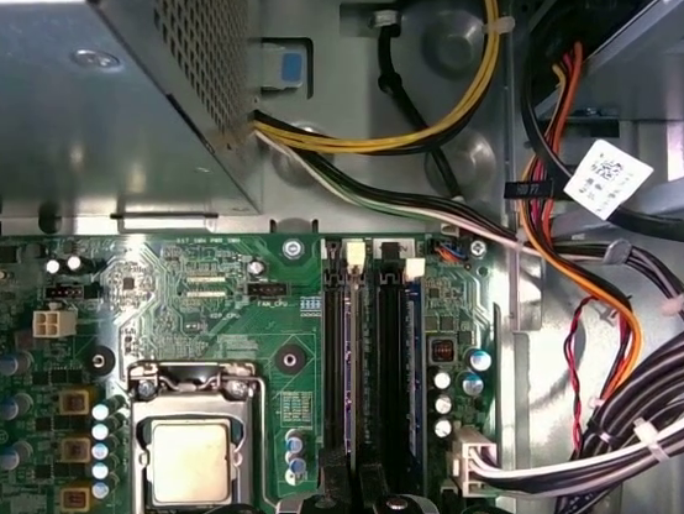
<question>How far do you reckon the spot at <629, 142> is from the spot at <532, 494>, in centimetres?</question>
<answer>About 14.7 cm, straight-line.</answer>
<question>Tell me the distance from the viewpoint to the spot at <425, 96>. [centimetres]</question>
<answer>Somewhere near 20.9 cm.</answer>
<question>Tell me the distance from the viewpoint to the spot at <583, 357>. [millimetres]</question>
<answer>211 mm, roughly.</answer>
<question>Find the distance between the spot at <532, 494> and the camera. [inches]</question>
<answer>The depth is 5.7 in.</answer>
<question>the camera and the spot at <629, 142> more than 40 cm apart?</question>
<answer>No</answer>
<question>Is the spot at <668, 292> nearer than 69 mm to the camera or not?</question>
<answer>No</answer>
